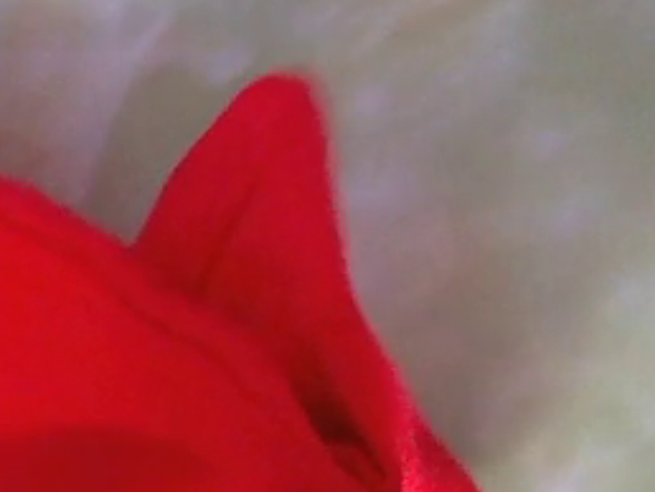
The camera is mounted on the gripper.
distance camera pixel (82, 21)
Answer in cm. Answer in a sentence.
From where the picture was taken, pixel (82, 21) is about 21.8 centimeters away.
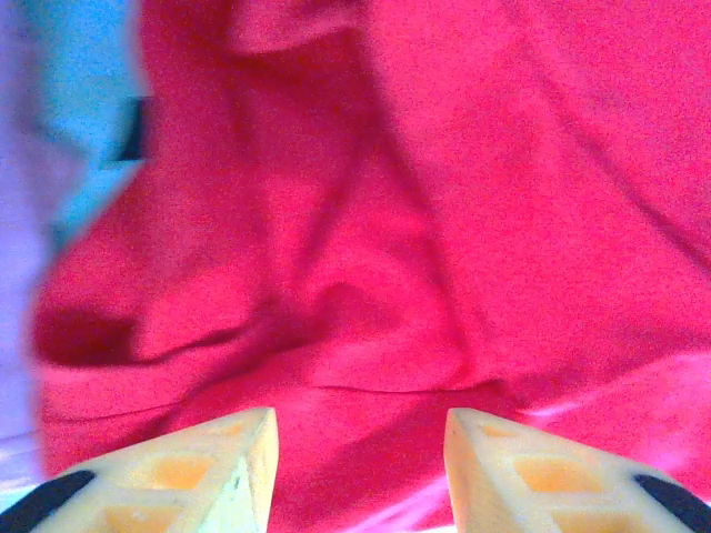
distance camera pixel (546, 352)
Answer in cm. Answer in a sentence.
From where the picture was taken, pixel (546, 352) is about 15.6 centimeters away.
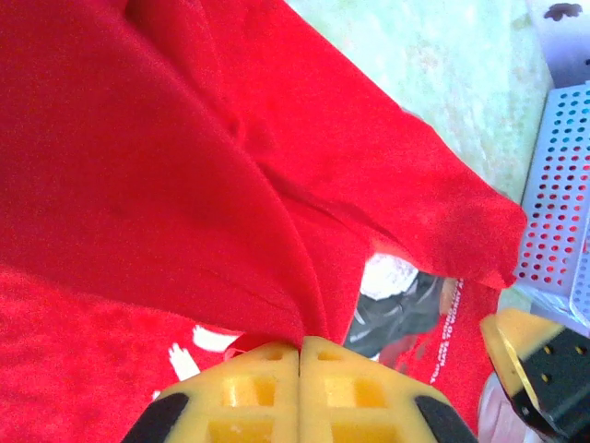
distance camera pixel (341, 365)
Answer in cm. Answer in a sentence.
From where the picture was taken, pixel (341, 365) is about 7.4 centimeters away.
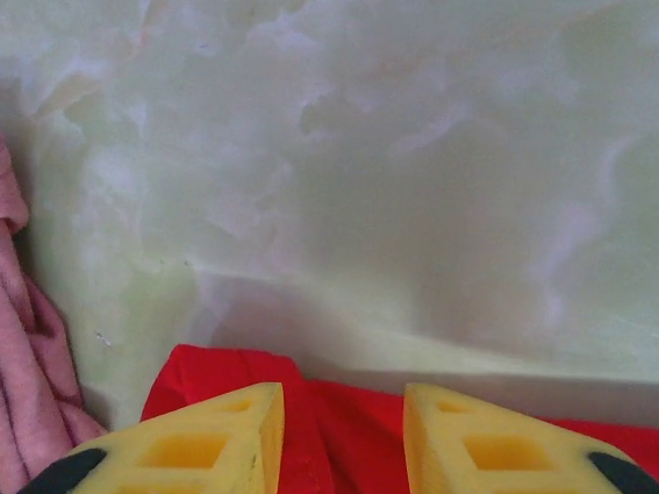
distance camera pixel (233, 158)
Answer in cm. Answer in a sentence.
From where the picture was taken, pixel (233, 158) is about 11.2 centimeters away.
